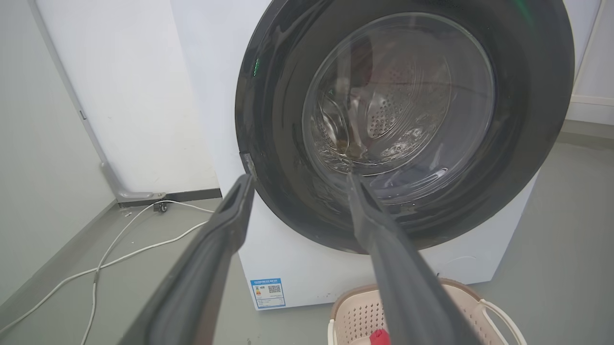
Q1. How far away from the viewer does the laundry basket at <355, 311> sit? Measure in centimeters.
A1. ~49.9 centimeters.

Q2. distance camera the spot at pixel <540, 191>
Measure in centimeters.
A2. ~90.7 centimeters.

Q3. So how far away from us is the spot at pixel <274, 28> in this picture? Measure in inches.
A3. ~11.4 inches.

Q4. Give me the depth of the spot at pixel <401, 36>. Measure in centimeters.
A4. ~33.2 centimeters.

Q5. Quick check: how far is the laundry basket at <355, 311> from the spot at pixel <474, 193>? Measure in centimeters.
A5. ~34.0 centimeters.

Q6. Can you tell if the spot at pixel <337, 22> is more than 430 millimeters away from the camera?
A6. No.

